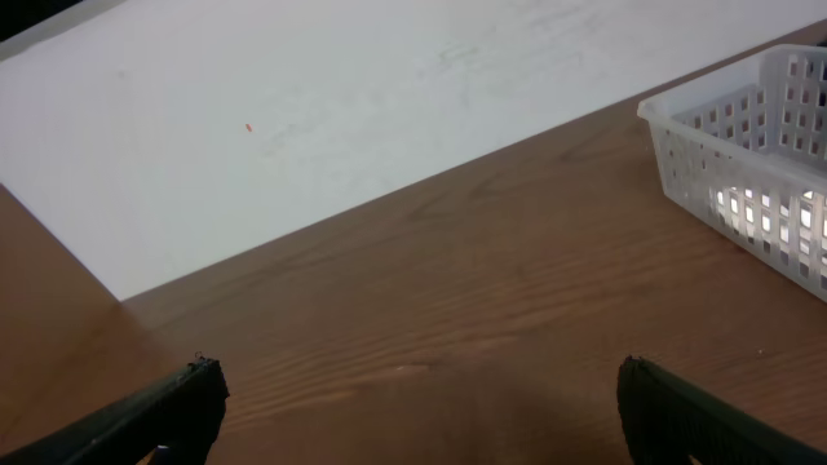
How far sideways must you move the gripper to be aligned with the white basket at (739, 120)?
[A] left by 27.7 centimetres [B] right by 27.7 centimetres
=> B
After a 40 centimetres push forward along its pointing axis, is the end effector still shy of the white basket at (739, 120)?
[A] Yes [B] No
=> B
